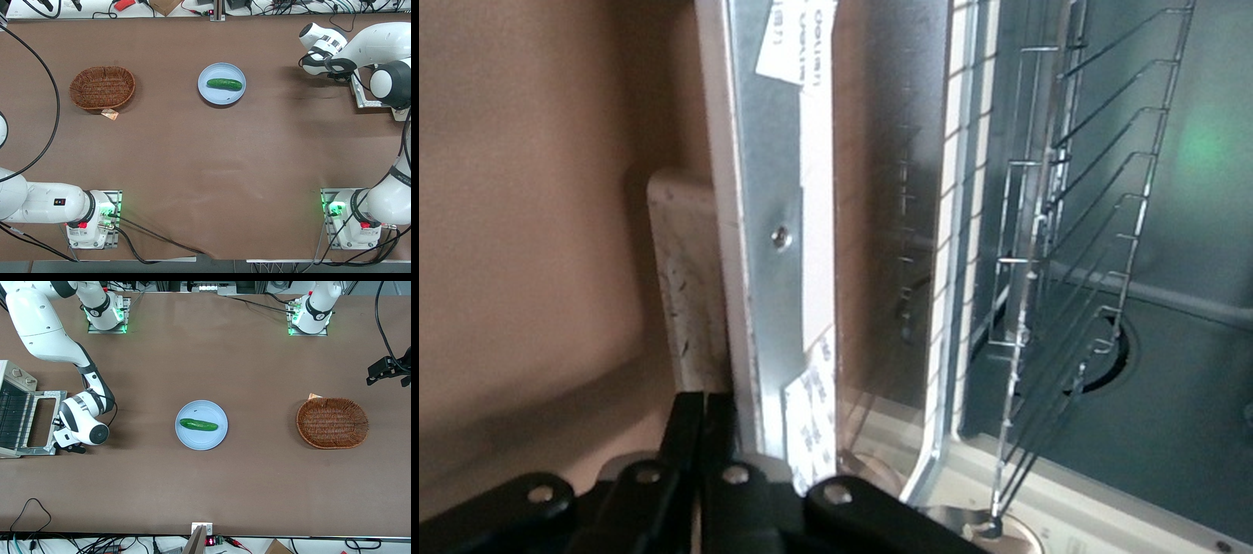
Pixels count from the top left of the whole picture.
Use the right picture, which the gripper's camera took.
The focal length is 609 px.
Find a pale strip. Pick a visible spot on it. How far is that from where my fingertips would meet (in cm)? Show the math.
Where the fingertips would meet: pixel (718, 417), depth ~ 15.5 cm
Pale strip: pixel (686, 287), depth ~ 13.7 cm
Forward = object depth - fingertip depth = 13.7 - 15.5 = -1.8 cm
Right of the fingertips ~ -0.6 cm
Down from the fingertips ~ -3.6 cm
Total distance = sqrt(forward**2 + right**2 + down**2) = sqrt((-1.8)**2 + (-0.6)**2 + (-3.6)**2) = 4.1 cm
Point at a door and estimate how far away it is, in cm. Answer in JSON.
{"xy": [789, 145], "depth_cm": 11.7}
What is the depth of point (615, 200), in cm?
15.2
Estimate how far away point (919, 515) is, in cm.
9.7
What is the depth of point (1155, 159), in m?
0.408
